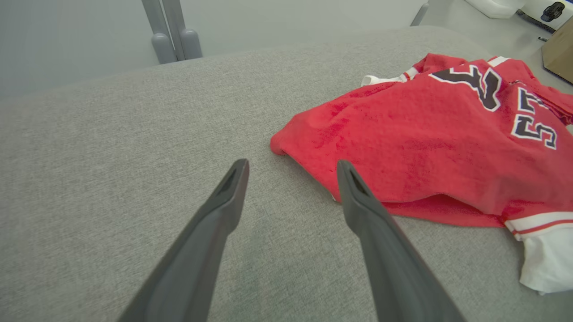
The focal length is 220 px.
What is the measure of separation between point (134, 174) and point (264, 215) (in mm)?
114

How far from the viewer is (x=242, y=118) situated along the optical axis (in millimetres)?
228

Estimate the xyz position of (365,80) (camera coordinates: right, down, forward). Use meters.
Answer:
(0.097, -0.089, 0.266)

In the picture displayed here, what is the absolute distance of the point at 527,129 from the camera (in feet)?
0.56

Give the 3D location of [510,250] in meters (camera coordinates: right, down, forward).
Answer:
(0.216, 0.095, 0.199)

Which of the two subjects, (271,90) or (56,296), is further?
(271,90)

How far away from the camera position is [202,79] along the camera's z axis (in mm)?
262

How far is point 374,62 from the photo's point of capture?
1.092ft

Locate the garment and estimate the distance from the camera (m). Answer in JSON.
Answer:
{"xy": [429, 138], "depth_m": 0.164}

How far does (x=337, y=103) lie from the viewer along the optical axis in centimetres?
19.9

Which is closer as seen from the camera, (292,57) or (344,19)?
(292,57)

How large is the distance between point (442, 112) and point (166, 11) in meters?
0.57

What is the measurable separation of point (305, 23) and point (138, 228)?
2.352 feet

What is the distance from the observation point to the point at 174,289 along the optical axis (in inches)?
2.19

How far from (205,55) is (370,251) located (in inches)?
25.98

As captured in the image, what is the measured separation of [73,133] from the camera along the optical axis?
0.637ft

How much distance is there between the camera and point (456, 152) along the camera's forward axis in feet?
0.54

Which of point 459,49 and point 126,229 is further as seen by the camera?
point 459,49
